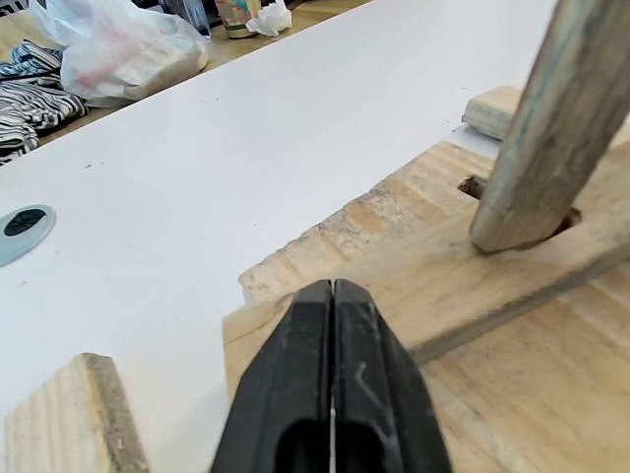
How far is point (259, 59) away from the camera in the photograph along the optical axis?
370 millimetres

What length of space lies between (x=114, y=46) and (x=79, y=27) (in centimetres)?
5.4

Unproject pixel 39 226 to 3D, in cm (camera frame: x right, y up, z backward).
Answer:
(-21.1, 2.4, -22.0)

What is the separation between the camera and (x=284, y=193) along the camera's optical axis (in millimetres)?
206

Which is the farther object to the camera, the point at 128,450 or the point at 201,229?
the point at 201,229

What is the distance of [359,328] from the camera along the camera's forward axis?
68 mm

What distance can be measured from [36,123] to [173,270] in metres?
0.367

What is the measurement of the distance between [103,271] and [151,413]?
10.2 cm

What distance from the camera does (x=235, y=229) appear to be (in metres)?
0.191

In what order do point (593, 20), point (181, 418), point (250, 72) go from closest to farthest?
point (593, 20), point (181, 418), point (250, 72)

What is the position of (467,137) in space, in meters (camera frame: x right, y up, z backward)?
(0.102, 0.087, -0.215)

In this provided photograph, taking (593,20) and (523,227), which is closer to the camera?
(593,20)

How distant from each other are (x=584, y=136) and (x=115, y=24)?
0.507 metres

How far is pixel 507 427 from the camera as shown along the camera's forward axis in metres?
0.087

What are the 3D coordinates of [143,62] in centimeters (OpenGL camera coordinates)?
(-23.7, 25.6, -38.8)

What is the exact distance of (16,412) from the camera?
12.0 cm

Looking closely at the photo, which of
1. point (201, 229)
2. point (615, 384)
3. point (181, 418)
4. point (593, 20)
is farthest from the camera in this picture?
point (201, 229)

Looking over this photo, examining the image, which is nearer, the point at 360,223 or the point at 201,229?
the point at 360,223

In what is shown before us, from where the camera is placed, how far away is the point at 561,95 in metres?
0.074

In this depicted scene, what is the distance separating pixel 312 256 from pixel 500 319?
0.238 ft

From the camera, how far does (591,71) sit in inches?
2.75

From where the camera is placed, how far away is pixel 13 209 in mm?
238

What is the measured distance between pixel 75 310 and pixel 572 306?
23.4cm
